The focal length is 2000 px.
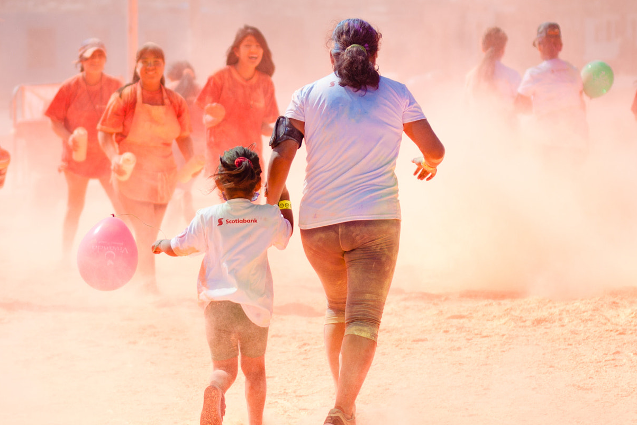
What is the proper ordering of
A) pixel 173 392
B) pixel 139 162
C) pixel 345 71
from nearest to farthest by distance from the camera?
1. pixel 345 71
2. pixel 173 392
3. pixel 139 162

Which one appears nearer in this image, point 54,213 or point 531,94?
point 531,94

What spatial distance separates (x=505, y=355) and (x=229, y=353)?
156 inches

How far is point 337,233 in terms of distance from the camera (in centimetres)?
916

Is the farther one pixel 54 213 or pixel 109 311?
pixel 54 213

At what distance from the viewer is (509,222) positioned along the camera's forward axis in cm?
1860

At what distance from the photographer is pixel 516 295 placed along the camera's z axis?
16374 mm

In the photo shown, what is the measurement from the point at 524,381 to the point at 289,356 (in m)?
2.18

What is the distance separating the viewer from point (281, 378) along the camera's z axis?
1232 cm

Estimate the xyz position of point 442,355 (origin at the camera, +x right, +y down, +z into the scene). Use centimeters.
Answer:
(81, 93, 1306)

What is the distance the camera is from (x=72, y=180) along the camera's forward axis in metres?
18.9

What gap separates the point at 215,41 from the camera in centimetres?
6776

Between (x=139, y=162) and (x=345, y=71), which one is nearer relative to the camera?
(x=345, y=71)

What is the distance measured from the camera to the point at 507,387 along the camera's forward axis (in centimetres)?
1154

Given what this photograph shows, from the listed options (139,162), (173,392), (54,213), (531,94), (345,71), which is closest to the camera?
(345,71)

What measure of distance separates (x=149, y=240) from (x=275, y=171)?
758cm

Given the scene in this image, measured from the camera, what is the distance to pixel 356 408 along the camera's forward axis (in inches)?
418

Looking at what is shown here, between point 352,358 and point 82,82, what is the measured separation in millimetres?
9922

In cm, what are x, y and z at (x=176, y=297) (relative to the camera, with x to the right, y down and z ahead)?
(-123, 74, 1728)

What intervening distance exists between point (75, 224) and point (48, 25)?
59.7 m

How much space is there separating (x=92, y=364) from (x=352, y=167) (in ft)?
14.6

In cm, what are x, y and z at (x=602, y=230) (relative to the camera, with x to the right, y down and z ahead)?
(269, 17, 1890)

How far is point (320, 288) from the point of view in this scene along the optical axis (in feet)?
59.9
